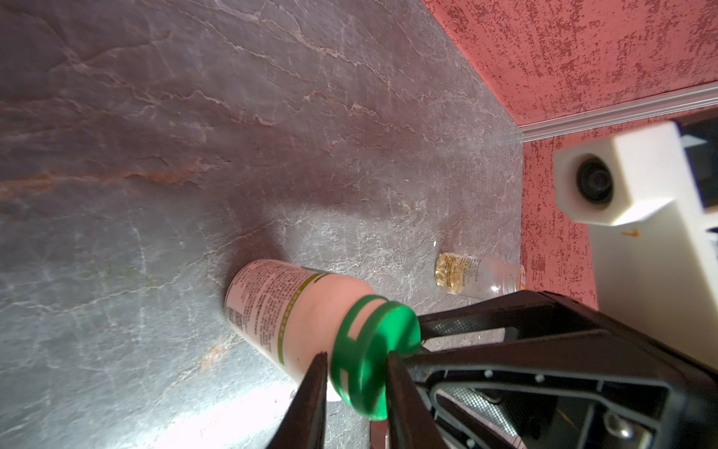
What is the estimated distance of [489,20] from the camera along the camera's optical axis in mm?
366

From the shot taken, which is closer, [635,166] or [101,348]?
[635,166]

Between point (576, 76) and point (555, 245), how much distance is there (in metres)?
0.37

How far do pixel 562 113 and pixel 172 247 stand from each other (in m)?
0.82

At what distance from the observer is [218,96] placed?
0.504 feet

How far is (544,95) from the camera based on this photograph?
21.30 inches

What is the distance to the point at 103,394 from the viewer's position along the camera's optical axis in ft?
0.39

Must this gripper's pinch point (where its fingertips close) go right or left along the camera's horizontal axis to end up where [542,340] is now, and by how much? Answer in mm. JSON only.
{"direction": "right", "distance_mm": 72}

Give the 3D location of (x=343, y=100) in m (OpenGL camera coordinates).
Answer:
(-0.012, 0.102, -0.224)

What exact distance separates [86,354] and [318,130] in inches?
7.13

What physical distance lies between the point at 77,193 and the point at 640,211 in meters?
0.23

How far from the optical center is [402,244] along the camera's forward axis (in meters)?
0.29

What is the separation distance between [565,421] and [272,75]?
0.23 metres

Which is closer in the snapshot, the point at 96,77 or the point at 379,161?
the point at 96,77

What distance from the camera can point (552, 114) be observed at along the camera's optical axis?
2.048 ft

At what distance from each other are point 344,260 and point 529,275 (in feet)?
2.21

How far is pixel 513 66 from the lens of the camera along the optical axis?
45.7 cm

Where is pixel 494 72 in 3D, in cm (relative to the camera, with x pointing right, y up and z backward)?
(26.1, 26.6, -47.7)

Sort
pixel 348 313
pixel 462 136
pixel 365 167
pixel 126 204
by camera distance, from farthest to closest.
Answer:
1. pixel 462 136
2. pixel 365 167
3. pixel 126 204
4. pixel 348 313

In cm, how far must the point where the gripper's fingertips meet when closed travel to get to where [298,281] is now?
4.8

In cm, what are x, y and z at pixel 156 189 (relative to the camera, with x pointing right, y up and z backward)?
(-10.5, 1.6, -13.3)

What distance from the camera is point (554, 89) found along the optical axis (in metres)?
0.52

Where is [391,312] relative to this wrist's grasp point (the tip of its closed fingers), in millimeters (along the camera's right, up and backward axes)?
(14, 19, -3)

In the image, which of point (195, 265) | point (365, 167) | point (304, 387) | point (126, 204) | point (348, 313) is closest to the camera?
point (304, 387)

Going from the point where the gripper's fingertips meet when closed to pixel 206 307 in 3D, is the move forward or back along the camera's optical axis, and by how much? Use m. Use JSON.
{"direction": "forward", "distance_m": 0.055}

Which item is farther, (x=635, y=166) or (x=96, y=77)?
(x=96, y=77)

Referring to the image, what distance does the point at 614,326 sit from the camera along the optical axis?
0.348 ft
